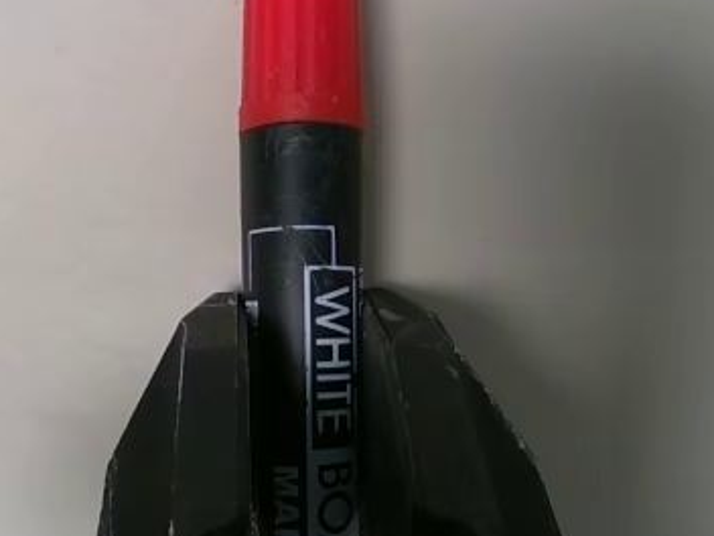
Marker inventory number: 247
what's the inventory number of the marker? The marker's inventory number is 247.
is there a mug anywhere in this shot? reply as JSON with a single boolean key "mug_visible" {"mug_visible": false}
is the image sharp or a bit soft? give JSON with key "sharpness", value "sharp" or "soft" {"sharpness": "soft"}
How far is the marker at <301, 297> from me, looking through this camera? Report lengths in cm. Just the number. 10.8
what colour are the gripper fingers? black / dark grey
